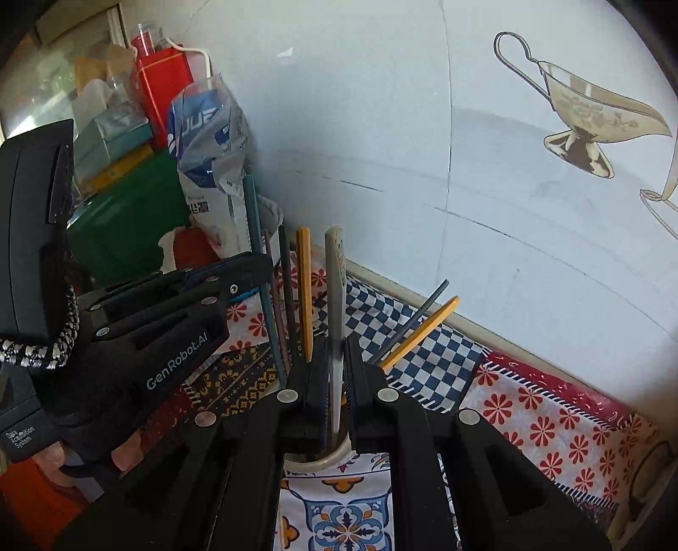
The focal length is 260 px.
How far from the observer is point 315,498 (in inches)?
8.20

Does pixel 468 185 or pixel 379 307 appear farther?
pixel 379 307

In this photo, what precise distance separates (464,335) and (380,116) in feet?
0.804

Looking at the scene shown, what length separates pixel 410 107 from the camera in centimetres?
16.5

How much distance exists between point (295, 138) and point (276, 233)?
137 millimetres

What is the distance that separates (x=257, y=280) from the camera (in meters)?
0.153

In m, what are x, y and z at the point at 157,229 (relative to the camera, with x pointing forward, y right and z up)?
(0.389, -0.313, 0.092)

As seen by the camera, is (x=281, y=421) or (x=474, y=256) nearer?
(x=281, y=421)

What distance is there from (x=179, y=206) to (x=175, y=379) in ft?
1.421

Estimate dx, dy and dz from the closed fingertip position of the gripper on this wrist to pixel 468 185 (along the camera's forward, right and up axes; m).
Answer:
(0.050, 0.108, 0.113)

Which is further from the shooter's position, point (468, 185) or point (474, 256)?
point (474, 256)

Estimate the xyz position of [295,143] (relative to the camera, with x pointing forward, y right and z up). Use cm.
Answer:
(28.5, -4.4, 16.5)

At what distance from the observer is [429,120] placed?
6.46 inches

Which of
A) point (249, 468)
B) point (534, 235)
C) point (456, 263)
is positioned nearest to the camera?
point (249, 468)

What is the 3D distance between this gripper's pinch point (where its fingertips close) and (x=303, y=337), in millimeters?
77

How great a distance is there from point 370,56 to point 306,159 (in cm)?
15.9

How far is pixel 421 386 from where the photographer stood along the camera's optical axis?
0.276m

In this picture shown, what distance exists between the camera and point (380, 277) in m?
0.346

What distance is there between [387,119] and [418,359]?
0.869 ft

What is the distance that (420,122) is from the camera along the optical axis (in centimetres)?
17.0

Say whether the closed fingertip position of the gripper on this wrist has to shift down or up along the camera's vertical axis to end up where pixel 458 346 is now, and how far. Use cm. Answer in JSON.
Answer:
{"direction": "down", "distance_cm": 4.6}

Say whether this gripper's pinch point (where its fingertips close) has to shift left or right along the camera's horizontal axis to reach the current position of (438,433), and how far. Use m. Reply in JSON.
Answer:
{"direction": "right", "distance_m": 0.030}

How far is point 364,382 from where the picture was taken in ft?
0.284

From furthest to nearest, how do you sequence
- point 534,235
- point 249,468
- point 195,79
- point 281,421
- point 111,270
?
point 111,270 > point 195,79 > point 534,235 > point 281,421 > point 249,468

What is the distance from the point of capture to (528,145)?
121 mm

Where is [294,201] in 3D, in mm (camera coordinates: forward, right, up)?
(373, -55, 117)

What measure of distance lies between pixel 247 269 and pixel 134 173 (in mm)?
381
